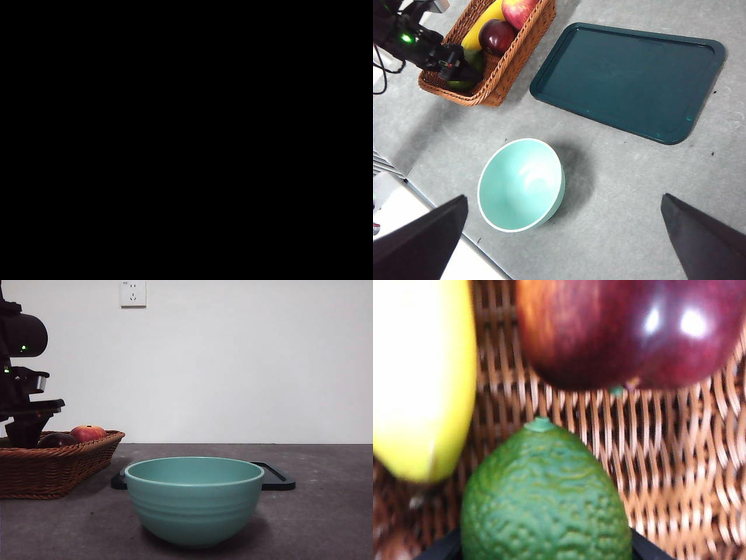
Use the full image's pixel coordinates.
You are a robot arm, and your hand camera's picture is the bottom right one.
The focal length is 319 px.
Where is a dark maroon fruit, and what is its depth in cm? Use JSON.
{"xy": [636, 327], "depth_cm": 7.6}
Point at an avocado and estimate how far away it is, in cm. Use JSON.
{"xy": [544, 518], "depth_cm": 7.6}
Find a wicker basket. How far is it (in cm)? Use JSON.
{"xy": [686, 490], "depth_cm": 14.1}
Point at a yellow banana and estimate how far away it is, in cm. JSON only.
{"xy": [404, 371], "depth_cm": 8.9}
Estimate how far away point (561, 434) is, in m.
0.095
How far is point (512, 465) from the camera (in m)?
0.086
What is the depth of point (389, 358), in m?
0.088
